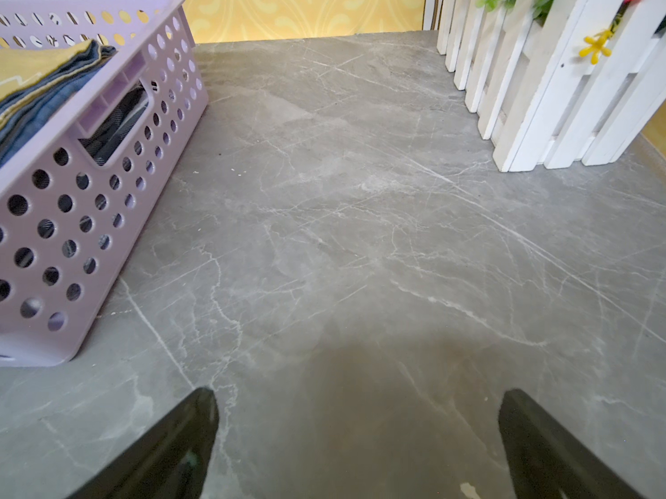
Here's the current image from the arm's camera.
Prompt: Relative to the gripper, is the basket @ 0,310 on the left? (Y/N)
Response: Y

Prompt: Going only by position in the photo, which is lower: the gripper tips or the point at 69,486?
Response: the point at 69,486

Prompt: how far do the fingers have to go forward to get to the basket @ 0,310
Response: 3 centimeters

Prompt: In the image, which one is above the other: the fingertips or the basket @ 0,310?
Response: the basket @ 0,310

